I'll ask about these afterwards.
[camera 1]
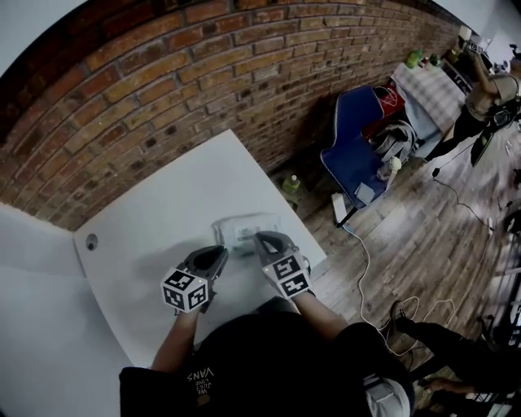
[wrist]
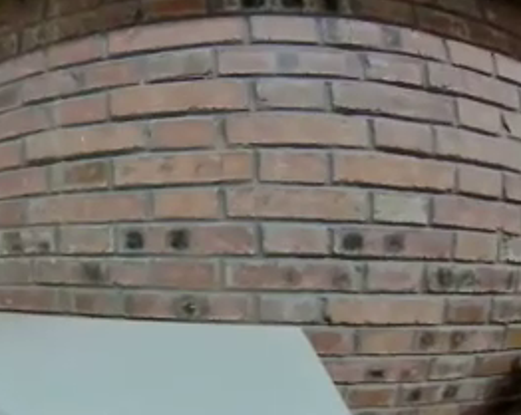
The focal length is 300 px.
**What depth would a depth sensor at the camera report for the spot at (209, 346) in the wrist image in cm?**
about 42.2 cm

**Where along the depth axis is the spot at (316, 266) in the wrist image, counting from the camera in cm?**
about 53.2 cm

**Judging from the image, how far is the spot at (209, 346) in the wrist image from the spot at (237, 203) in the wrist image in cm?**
about 23.7 cm

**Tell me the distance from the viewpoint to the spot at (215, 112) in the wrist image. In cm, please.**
about 51.3 cm

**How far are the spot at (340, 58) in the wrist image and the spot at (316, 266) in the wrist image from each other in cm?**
about 35.7 cm

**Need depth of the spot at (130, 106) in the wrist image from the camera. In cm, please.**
about 49.3 cm

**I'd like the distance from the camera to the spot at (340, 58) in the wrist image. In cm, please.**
about 54.4 cm

